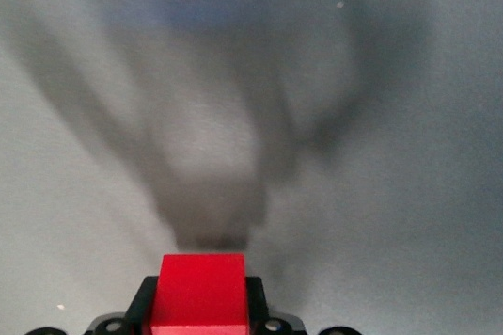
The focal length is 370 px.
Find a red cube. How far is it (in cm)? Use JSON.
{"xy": [199, 302], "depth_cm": 13.3}
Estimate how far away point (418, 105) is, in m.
0.135
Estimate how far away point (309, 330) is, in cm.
22.5
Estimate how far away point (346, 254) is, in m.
0.184
